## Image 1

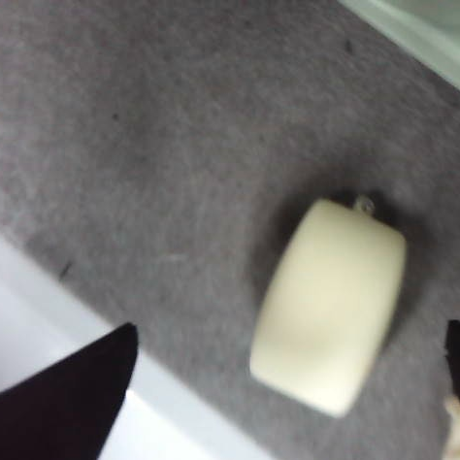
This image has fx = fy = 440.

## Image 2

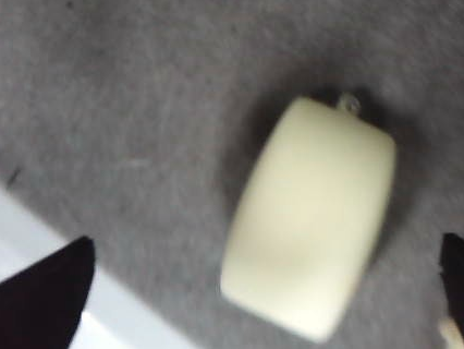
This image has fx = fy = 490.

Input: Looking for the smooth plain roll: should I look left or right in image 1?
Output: right
